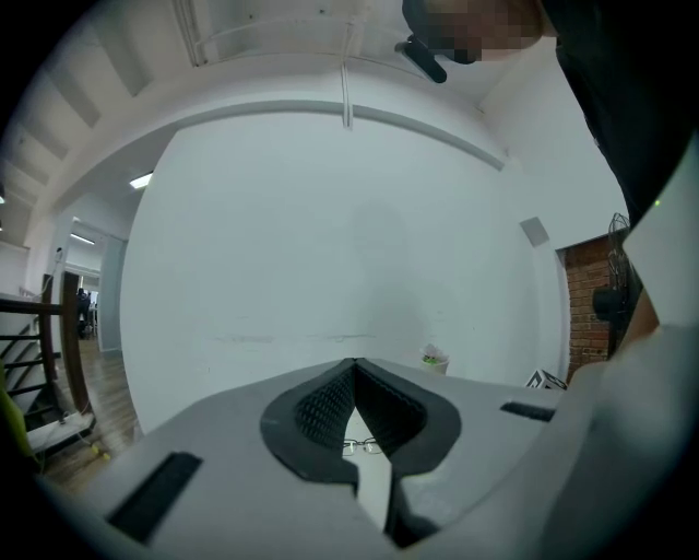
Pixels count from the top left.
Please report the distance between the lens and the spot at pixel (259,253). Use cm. 50.3 cm
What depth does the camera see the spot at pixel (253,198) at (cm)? 52.5 cm
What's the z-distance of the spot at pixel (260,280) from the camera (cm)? 49.1 cm
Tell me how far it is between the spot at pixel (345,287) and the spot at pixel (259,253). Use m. 0.309 m
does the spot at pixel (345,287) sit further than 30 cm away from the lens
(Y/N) Y
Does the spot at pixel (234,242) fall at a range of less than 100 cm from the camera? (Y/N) Y
